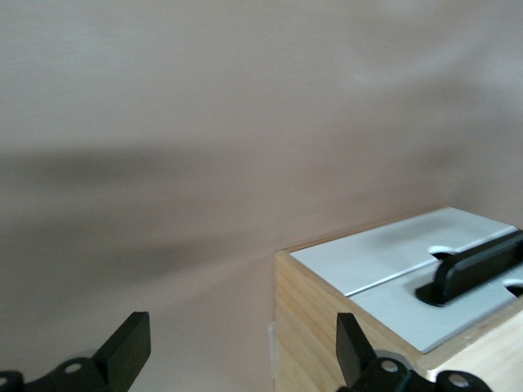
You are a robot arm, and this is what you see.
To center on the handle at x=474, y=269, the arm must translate right.
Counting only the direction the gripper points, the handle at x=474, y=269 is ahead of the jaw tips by 130 millimeters.
